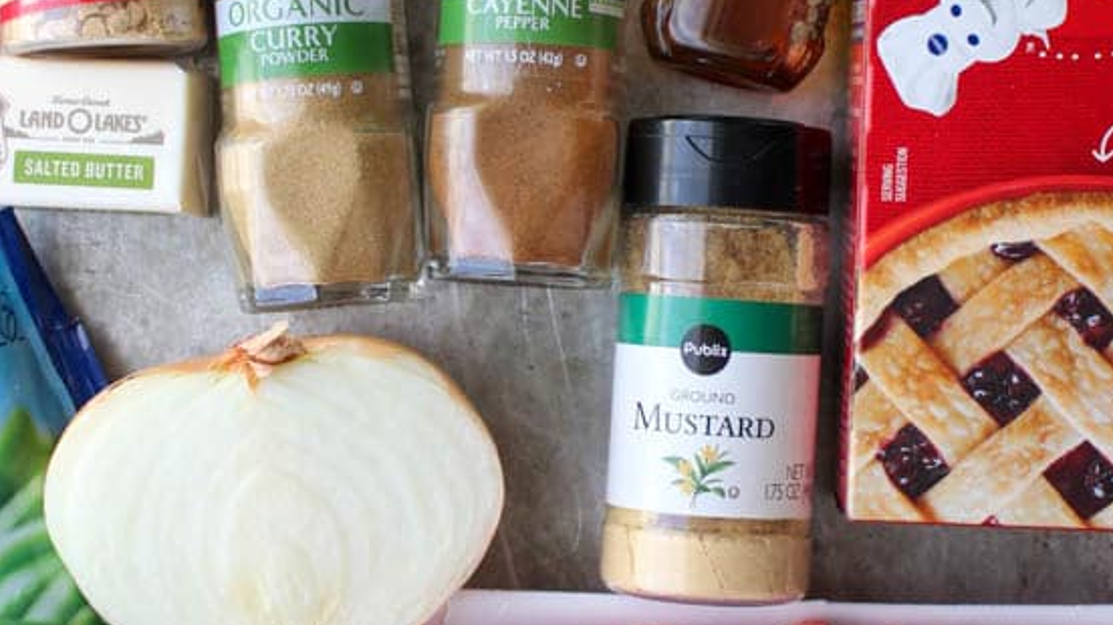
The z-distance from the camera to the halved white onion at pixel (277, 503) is forty-six centimetres.
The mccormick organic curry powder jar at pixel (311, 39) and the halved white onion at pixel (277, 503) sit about nine centimetres from each other.
